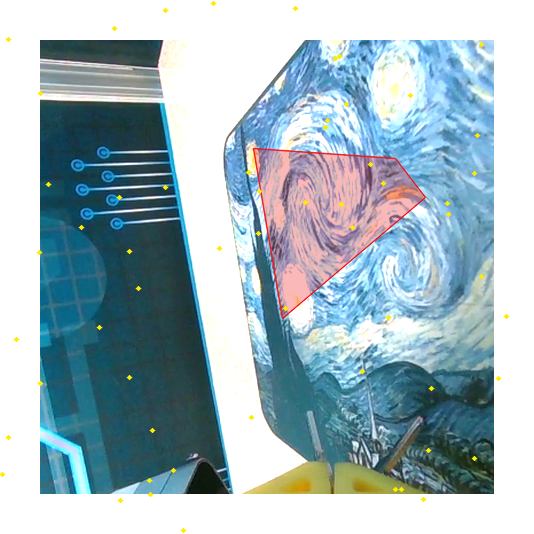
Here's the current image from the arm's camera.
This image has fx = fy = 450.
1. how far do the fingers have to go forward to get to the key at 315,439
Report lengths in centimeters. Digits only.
5.5
